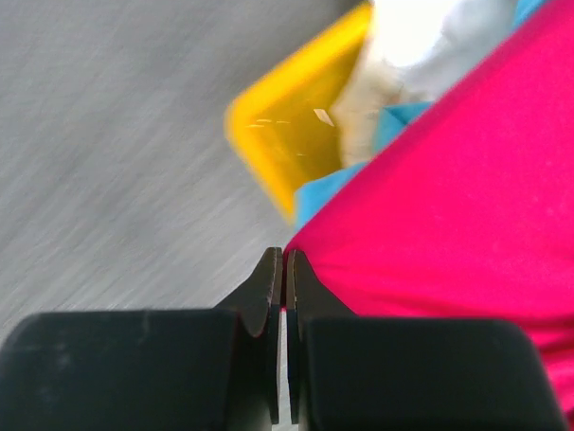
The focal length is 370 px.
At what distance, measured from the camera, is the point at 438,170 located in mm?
158

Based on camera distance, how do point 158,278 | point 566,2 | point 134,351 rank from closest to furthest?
point 134,351 < point 566,2 < point 158,278

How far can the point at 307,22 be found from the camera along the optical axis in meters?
0.24

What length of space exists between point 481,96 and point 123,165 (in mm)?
239

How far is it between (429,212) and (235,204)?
0.509ft

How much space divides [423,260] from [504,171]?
0.171 ft

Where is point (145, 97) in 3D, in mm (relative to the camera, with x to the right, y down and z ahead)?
(-100, -83, 260)

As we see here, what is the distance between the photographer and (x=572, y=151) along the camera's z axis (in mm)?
155

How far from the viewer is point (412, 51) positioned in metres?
0.18

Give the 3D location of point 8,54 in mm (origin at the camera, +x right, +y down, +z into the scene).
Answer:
(-196, -113, 260)

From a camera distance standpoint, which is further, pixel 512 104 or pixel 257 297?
pixel 512 104

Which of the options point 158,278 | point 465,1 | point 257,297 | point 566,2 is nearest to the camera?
point 257,297

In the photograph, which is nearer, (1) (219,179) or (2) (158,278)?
(1) (219,179)

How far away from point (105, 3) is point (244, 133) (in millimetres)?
146

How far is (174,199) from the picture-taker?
0.28 m

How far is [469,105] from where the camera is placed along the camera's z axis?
15.2cm

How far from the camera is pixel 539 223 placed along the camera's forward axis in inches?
6.50

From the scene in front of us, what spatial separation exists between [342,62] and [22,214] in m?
0.28

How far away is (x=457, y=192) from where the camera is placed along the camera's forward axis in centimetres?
16.1

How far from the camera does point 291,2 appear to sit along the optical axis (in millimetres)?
233

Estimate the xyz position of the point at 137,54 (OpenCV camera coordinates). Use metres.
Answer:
(-0.102, -0.110, 0.252)

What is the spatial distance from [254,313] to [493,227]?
132 millimetres

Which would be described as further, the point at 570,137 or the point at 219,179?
the point at 219,179
